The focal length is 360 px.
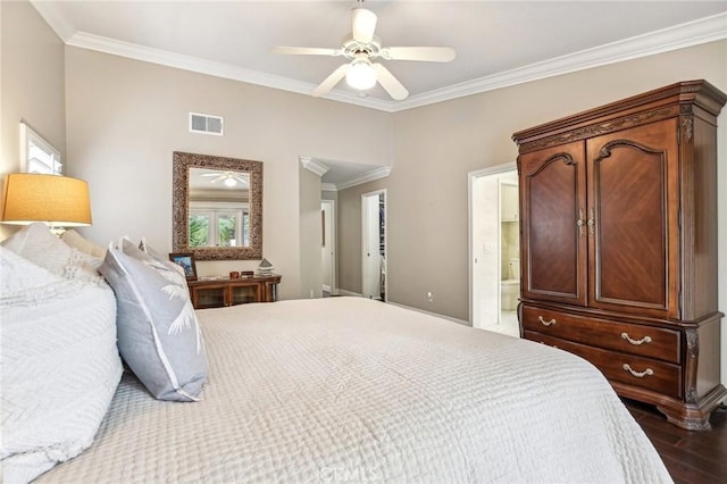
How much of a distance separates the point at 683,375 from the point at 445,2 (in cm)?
292

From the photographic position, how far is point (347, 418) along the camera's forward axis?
2.66 feet

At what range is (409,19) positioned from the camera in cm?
286

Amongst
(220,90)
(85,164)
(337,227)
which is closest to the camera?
(85,164)

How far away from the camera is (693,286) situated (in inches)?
85.8

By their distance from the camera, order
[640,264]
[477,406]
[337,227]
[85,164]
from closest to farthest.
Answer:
1. [477,406]
2. [640,264]
3. [85,164]
4. [337,227]

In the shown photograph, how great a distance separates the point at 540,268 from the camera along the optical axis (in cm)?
290

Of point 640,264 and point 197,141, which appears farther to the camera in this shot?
point 197,141

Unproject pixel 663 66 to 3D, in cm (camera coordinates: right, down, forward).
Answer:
(241, -141, 288)

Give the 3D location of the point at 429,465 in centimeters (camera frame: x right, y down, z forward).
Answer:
(14, 48, 77)

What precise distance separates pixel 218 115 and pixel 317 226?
6.35 ft

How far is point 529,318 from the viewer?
2.97 m

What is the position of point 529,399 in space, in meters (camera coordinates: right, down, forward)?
(0.46, 0.43, 0.99)

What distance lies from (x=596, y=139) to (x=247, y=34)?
9.62 ft

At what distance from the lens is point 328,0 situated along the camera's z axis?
2611 millimetres

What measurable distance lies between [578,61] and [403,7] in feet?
5.80

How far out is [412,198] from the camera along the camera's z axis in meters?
4.86

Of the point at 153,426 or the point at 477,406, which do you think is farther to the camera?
the point at 477,406

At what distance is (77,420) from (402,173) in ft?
15.1

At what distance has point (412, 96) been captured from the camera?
4.50 m

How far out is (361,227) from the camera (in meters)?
6.53

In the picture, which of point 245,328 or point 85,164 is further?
point 85,164

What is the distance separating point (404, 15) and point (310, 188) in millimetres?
2533
